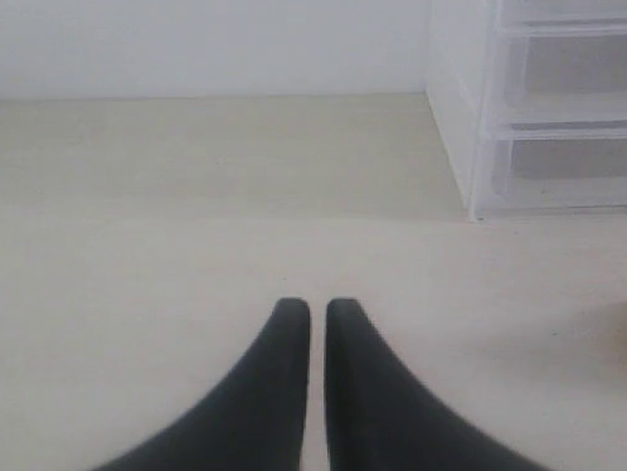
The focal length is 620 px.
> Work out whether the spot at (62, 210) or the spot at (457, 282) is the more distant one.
The spot at (62, 210)
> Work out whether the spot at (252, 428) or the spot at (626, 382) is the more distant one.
The spot at (626, 382)
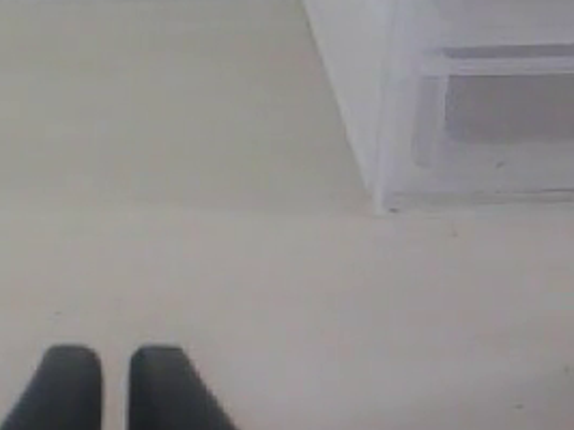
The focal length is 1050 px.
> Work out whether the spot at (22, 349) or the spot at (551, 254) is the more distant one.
The spot at (551, 254)
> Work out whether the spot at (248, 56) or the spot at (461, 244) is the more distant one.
The spot at (248, 56)
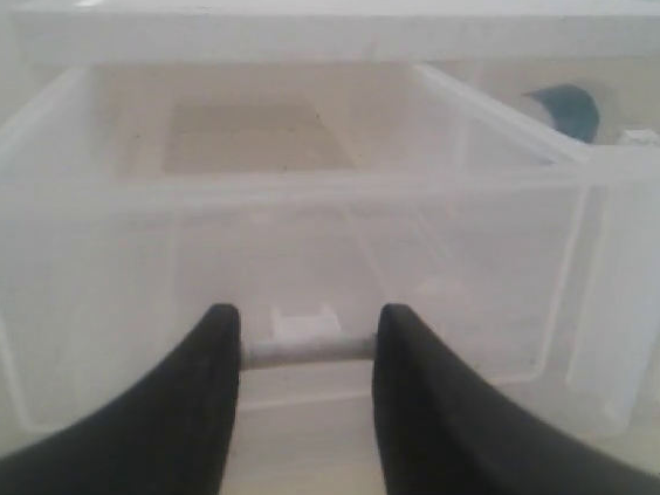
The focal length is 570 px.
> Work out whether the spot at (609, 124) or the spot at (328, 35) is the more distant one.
The spot at (609, 124)
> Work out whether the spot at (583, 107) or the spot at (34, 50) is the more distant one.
The spot at (583, 107)
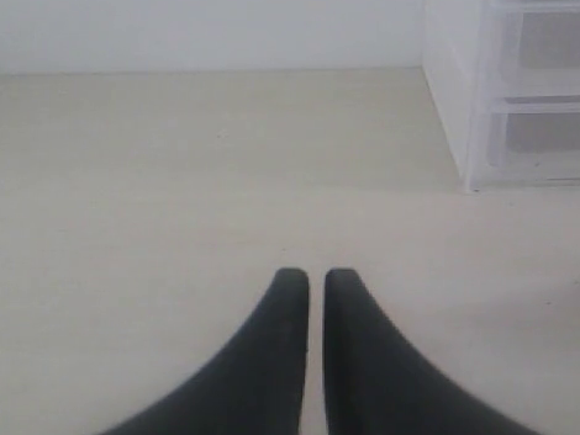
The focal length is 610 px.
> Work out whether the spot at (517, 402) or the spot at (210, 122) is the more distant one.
The spot at (210, 122)
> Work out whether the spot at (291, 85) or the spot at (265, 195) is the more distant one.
The spot at (291, 85)
